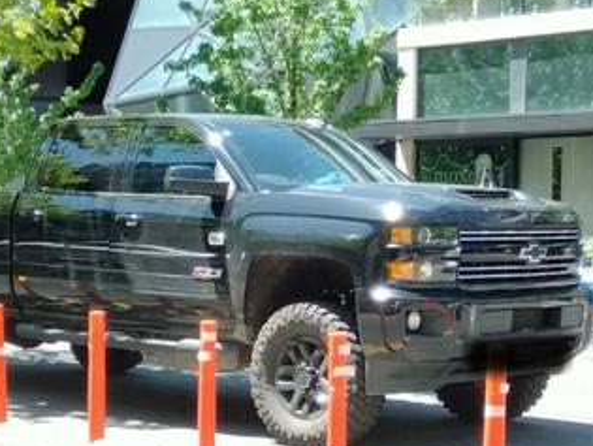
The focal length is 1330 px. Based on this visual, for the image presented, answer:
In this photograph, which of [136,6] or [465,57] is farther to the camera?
[136,6]

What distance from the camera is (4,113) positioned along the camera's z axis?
29476 millimetres

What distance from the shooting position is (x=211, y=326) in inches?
314

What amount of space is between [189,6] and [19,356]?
9.34 meters

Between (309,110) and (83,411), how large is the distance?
10.9 meters

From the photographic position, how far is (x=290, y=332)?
842cm

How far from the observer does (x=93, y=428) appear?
342 inches

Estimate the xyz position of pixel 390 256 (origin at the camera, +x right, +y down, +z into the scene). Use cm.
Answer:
(56, 20, 795)

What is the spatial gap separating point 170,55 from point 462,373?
22.7 metres

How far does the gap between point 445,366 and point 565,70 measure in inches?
693

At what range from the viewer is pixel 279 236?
27.9 feet

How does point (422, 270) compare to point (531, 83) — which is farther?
point (531, 83)

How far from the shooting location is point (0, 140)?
29206mm

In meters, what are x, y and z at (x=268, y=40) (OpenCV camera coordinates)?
(-0.44, -2.83, 20.71)

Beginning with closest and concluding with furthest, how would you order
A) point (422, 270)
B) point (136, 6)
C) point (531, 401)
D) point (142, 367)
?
point (422, 270) → point (531, 401) → point (142, 367) → point (136, 6)

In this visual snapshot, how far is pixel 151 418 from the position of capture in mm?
9962

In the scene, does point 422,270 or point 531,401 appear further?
point 531,401

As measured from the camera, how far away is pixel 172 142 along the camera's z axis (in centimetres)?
964

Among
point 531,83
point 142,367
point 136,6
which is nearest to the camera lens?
point 142,367

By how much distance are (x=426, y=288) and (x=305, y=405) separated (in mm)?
1178

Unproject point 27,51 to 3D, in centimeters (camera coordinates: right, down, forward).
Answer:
(-285, -181, 1410)

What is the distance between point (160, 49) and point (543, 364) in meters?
24.0

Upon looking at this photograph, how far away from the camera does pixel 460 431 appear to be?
950 cm
